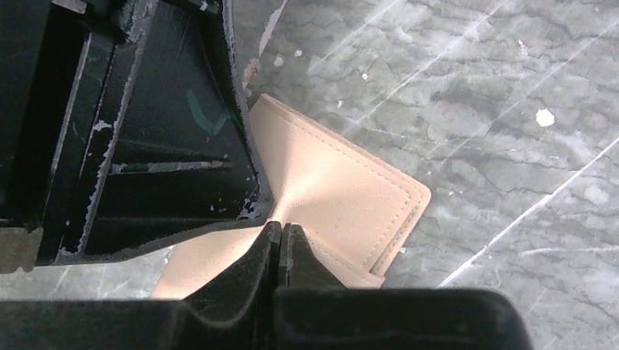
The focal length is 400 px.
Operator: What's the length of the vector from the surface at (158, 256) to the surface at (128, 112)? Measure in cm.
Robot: 10.5 cm.
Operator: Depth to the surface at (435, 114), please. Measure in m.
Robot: 0.168 m.
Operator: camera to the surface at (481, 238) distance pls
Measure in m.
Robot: 0.174 m.
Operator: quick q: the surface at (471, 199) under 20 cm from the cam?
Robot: Yes.
